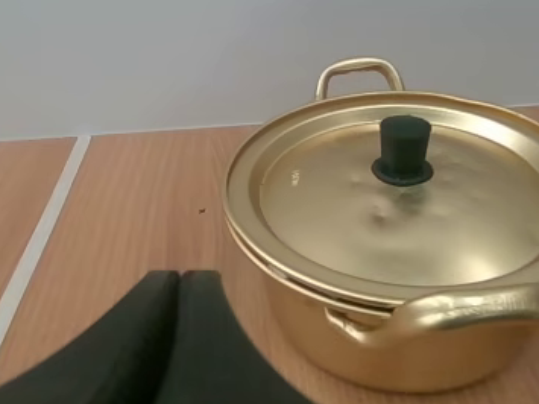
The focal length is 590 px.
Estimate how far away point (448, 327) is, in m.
0.18
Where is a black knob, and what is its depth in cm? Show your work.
Position in the image: (406, 151)
Opposite edges: (402, 116), (402, 186)
Span in pixels = 186 - 116 = 70 px
Real span: about 3.1 cm
Distance from the camera = focal length * real span / span in pixels = 590 * 3.1 / 70 = 26.1 cm
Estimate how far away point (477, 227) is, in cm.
23.6
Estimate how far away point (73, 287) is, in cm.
32.8
